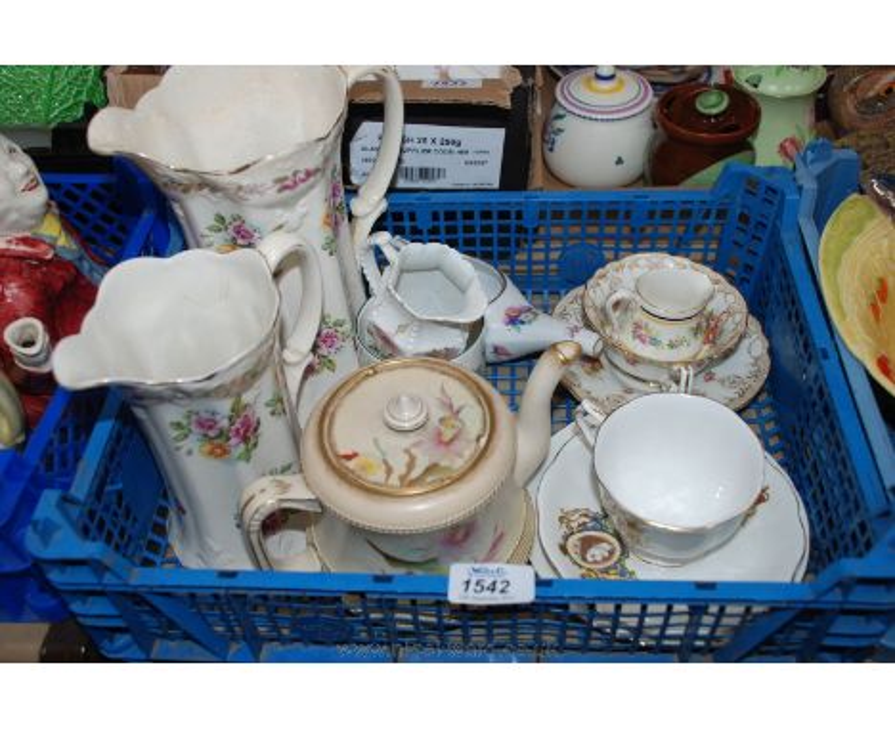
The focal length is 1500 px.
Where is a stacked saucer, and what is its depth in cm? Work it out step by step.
Location: (664, 333)
Endpoints: (553, 312), (767, 352)
Size in pixels = sqrt((767 - 553)^2 + (352 - 312)^2) = 218 px
Actual size: about 13.9 cm
Depth = focal length * actual size / size in pixels = 1500 * 13.9 / 218 = 95.6 cm
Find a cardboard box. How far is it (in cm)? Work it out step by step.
Location: (448, 132)
Endpoints: (343, 140), (530, 127)
Size in pixels = sqrt((530 - 343)^2 + (140 - 127)^2) = 187 px
Actual size: about 12.5 cm
Depth = focal length * actual size / size in pixels = 1500 * 12.5 / 187 = 100.3 cm
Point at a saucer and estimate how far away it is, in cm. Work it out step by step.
Location: (612, 560)
Endpoints: (538, 513), (807, 547)
Size in pixels = sqrt((807 - 538)^2 + (547 - 513)^2) = 271 px
Actual size: about 16.1 cm
Depth = focal length * actual size / size in pixels = 1500 * 16.1 / 271 = 89.1 cm
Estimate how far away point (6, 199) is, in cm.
88.6
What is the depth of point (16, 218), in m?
0.90
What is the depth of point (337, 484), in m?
0.79
